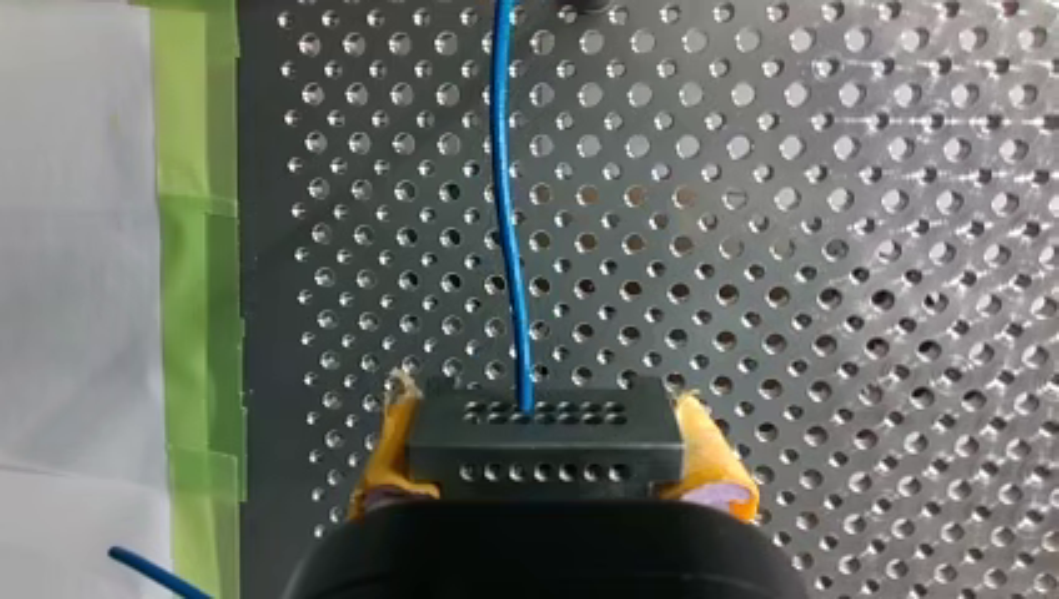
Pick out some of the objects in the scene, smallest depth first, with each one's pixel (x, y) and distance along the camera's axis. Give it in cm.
1. green tape: [193, 41]; 32.9 cm
2. white paper sheet: [83, 462]; 40.0 cm

